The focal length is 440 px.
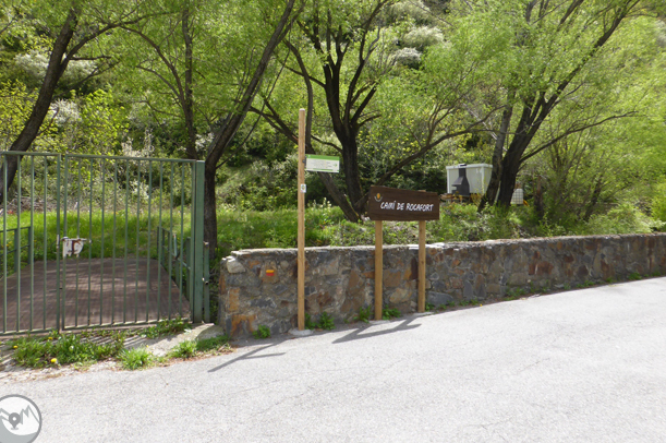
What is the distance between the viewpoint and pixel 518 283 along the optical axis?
7850mm

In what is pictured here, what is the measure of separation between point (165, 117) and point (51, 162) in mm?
11373

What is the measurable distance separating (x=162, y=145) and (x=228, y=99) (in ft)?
58.4

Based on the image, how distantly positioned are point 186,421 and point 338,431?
3.79 feet

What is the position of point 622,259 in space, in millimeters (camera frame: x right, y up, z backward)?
(6391, -828, -9561)

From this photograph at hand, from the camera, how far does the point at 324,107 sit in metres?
13.7

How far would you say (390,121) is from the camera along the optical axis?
11.7 m

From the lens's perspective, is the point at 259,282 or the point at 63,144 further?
the point at 63,144

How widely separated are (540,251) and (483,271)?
1503mm

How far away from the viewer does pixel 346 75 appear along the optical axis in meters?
12.9

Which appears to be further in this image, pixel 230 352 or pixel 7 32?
pixel 7 32

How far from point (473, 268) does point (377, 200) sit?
2.34 metres

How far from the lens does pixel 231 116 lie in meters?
9.69

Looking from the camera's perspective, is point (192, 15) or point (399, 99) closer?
point (192, 15)

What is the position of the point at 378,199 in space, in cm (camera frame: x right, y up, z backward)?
(65, 32, -619)

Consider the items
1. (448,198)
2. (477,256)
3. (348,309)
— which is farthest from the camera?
(448,198)

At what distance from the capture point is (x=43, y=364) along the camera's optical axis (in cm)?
449

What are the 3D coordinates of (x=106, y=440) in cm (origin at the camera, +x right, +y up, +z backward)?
(-158, -152, -311)

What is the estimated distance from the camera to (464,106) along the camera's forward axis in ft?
40.0

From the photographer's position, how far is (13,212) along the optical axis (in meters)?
15.1

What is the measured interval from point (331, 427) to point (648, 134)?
15.5 metres

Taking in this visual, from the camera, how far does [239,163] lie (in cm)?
2551

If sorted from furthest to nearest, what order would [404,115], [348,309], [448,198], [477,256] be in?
[448,198] → [404,115] → [477,256] → [348,309]
